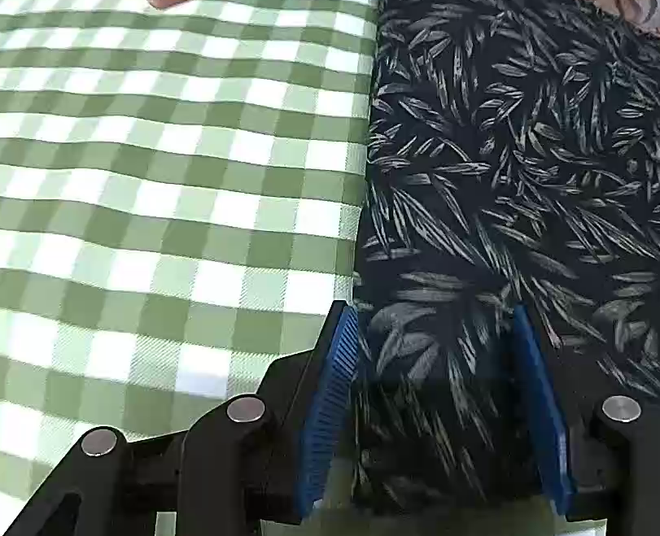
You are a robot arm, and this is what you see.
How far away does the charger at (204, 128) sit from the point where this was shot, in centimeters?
no charger visible

